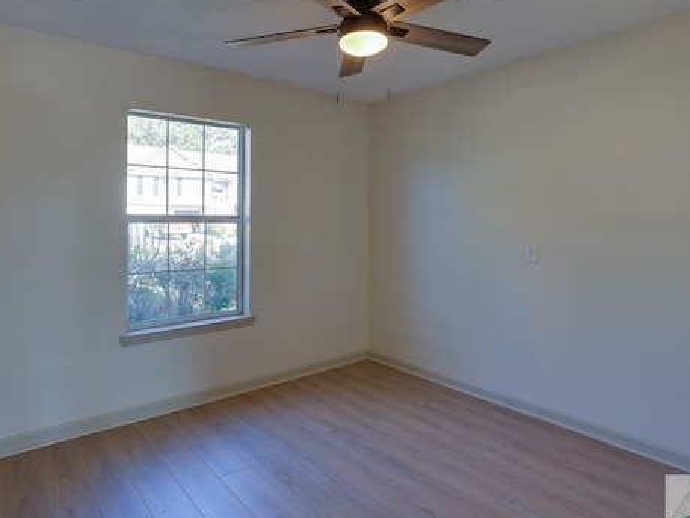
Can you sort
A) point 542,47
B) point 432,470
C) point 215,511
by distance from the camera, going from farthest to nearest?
point 542,47, point 432,470, point 215,511

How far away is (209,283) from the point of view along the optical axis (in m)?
3.46

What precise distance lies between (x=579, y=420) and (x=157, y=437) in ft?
8.71

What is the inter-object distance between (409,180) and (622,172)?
5.40 feet

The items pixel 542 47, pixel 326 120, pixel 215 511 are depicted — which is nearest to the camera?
pixel 215 511

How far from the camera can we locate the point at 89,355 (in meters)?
2.85

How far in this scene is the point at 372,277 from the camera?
14.6 feet

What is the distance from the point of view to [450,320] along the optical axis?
3775 millimetres

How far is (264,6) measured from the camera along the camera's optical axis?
2.32 metres

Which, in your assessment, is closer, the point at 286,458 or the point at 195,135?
the point at 286,458

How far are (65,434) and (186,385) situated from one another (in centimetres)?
79

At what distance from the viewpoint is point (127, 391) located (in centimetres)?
301

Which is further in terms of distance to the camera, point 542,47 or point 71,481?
point 542,47

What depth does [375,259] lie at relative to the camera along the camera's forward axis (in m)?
4.41

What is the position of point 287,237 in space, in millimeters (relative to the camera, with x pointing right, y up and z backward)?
(-478, 174, -3812)

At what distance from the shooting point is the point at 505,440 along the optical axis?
9.49 ft

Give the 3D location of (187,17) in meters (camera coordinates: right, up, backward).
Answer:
(-0.84, 1.29, -2.45)

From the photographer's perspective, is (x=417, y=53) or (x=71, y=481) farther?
(x=417, y=53)

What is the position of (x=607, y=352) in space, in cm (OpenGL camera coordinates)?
(159, -57, -290)

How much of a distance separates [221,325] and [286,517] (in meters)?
1.62

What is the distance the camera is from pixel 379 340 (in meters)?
4.39

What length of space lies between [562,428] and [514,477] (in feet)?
2.65

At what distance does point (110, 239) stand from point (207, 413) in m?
1.34
